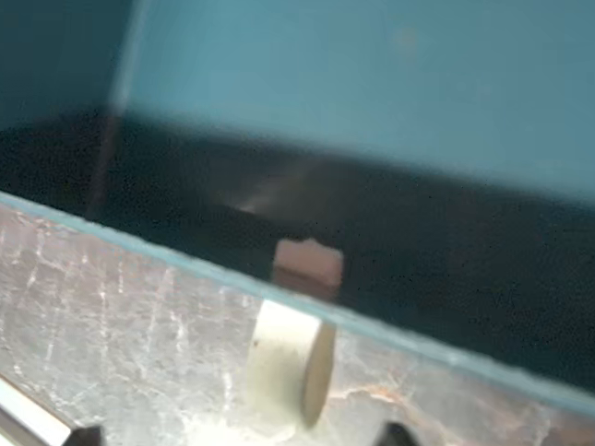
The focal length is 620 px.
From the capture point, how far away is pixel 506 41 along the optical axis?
0.454ft

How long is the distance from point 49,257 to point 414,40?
207 millimetres

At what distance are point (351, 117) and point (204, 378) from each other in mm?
131

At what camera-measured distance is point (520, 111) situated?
13.8 centimetres

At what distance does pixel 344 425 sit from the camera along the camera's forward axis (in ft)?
0.725

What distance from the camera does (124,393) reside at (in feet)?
0.843

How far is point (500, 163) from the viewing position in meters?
0.140

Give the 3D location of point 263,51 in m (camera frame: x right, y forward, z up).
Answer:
(-0.009, 0.160, 0.043)

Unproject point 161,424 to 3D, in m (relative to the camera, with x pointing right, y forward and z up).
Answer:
(-0.053, 0.248, -0.070)

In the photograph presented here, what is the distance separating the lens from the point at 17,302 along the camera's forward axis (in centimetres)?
28.7

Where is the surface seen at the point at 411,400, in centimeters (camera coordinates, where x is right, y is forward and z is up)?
(3.5, 21.4, -5.0)

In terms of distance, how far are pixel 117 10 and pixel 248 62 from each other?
0.145 ft

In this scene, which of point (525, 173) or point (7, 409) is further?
point (7, 409)

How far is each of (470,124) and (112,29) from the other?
0.102 meters

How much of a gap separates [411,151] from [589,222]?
0.038 m

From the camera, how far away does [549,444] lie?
19.8 centimetres

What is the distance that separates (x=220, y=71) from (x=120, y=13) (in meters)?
0.036

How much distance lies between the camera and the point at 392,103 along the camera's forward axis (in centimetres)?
14.7

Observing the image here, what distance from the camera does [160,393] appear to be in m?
0.250
